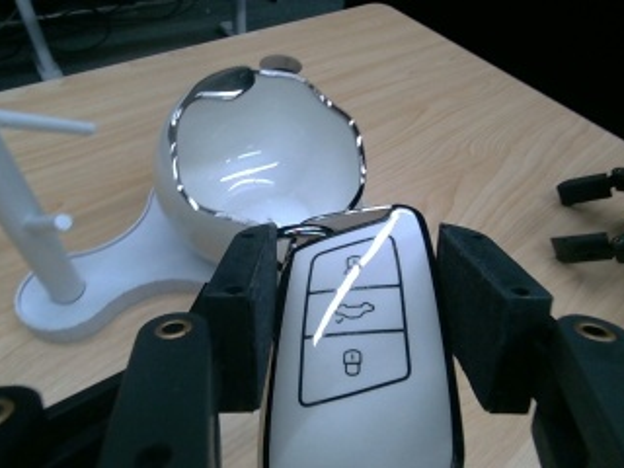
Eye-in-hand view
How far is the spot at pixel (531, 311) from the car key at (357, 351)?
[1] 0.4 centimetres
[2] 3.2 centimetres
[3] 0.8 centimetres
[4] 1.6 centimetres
2
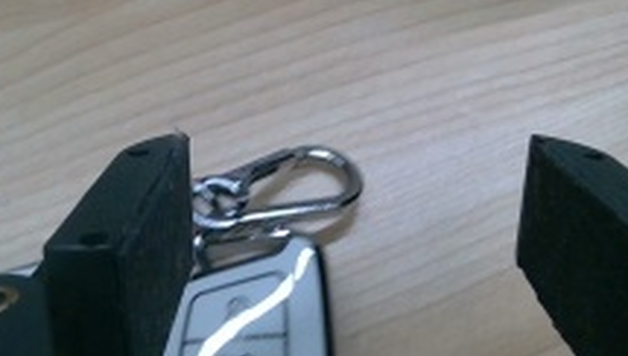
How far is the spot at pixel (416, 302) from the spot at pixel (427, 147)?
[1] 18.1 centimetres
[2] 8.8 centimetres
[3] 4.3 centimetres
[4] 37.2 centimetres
3
